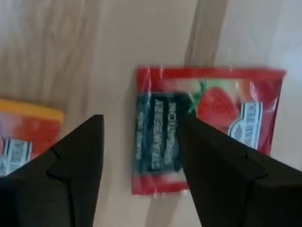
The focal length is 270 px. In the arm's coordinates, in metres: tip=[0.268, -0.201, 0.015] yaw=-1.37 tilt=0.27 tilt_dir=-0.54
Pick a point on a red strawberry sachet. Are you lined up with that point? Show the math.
Red strawberry sachet: at (216, 106)
Spot straight below the gripper: (130, 112)
Error right in the image ≈ 0.045 m
Error up in the image ≈ 0.002 m
Image right, in the arm's axes = (cos(yaw), sin(yaw)) = (cos(-1.37), sin(-1.37)) = (0.199, -0.980)
Image up, in the arm's axes = (-sin(yaw), cos(yaw)) = (0.980, 0.199)
Move = error right * image right + error up * image up = 0.045 * (0.199, -0.980) + 0.002 * (0.980, 0.199) = (0.011, -0.044) m
New position = tip + move = (0.268, -0.201) + (0.011, -0.044) = (0.279, -0.245) m
Distance to move = sqrt(0.011^2 + (-0.044)^2) = 0.045 m
Lined up (within 0.02 m)? 0.045 >= 0.02, so no
